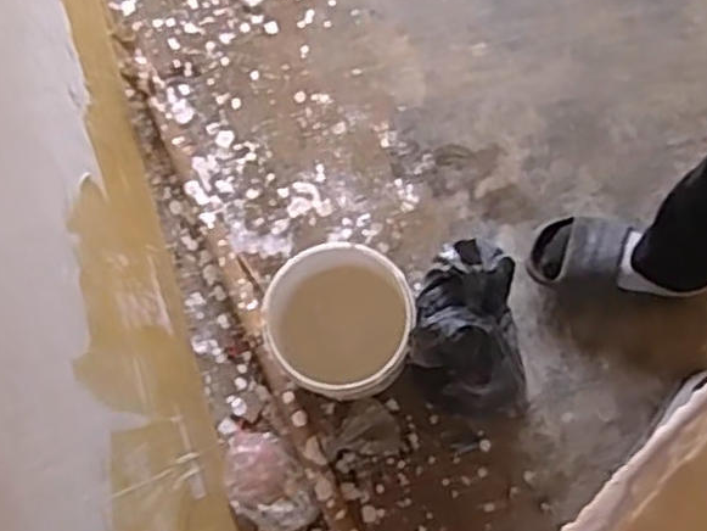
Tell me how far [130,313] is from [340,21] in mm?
581

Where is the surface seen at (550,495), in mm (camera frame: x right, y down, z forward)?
(266, 309, 1106)

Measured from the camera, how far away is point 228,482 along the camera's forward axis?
1.090 metres

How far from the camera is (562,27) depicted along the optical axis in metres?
1.243

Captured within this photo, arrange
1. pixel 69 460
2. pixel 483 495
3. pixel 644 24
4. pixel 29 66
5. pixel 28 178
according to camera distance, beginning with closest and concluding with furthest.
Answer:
pixel 69 460 < pixel 28 178 < pixel 29 66 < pixel 483 495 < pixel 644 24

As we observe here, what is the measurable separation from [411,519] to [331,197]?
0.462m

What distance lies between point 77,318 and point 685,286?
29.76 inches

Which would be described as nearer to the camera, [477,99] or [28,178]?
[28,178]

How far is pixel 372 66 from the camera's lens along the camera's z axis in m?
1.246

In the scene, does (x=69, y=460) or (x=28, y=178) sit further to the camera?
(x=28, y=178)

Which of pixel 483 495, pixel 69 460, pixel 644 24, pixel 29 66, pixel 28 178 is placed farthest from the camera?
pixel 644 24

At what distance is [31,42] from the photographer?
859 millimetres

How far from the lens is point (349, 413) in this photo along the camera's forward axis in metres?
1.130

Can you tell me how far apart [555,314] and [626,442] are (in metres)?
0.198

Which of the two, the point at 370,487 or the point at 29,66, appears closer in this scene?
the point at 29,66

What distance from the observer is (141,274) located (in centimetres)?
99.9

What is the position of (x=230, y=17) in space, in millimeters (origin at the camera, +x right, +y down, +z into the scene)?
(-180, -367, 1270)

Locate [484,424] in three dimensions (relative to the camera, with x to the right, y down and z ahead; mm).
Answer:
(182, 219, 1138)

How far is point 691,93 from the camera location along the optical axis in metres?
1.203

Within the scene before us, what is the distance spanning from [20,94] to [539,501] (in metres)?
0.794

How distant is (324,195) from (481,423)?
1.282ft

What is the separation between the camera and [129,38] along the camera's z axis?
1.264 metres

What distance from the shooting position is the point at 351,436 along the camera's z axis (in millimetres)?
1127
